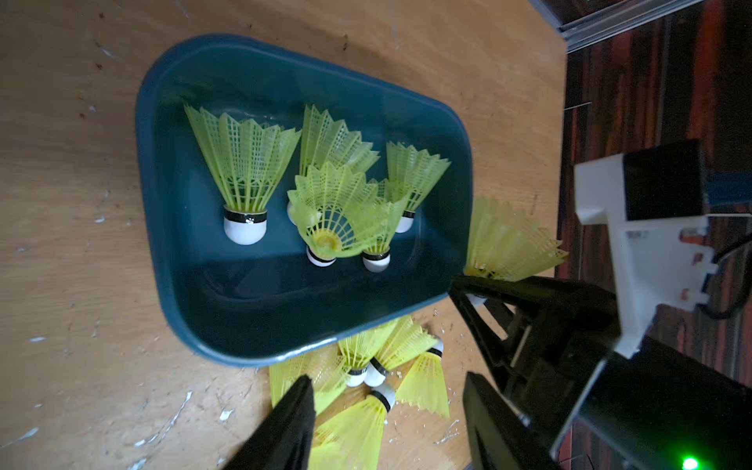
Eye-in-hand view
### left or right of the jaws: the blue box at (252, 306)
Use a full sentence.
To bring the tool in line with the blue box at (252, 306), nudge it left.

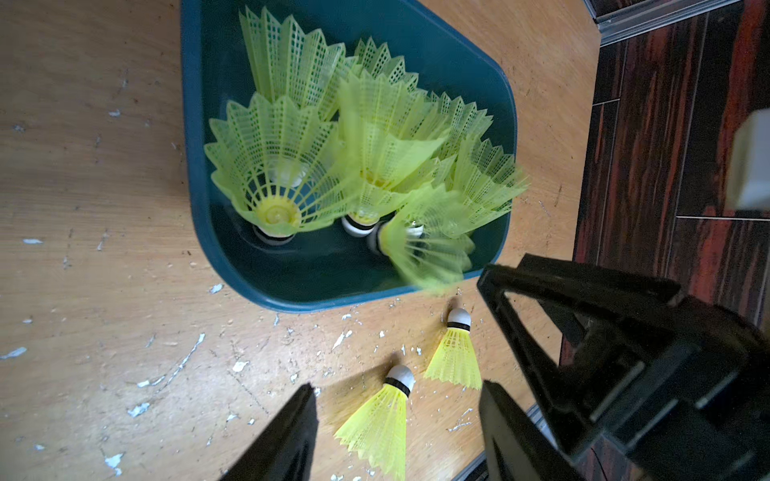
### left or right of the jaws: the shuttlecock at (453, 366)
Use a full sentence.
To bring the tool in line with the shuttlecock at (453, 366), nudge it right.

